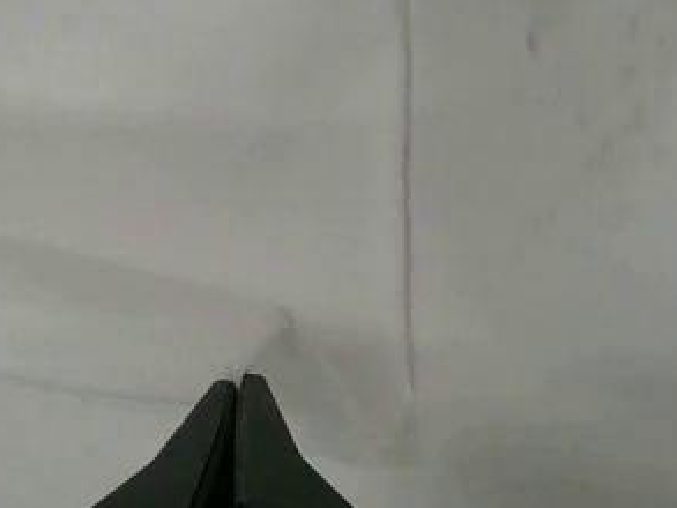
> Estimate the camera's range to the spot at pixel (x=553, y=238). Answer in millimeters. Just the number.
218
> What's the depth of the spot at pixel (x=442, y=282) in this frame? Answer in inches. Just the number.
9.2
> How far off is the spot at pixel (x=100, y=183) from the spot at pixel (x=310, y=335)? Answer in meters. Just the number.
0.092
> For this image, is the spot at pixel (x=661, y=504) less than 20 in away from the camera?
Yes.
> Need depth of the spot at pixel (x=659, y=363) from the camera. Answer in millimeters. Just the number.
207
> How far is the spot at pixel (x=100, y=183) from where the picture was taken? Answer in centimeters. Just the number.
29.3
